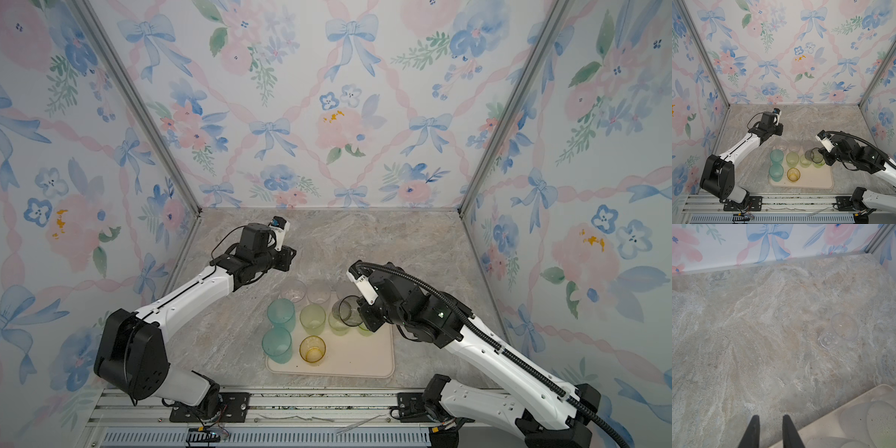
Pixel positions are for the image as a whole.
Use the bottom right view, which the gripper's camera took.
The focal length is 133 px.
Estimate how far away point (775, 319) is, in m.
0.346
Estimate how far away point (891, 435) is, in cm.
20.2
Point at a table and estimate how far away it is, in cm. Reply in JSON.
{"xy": [709, 347], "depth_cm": 28.4}
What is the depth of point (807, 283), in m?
0.423
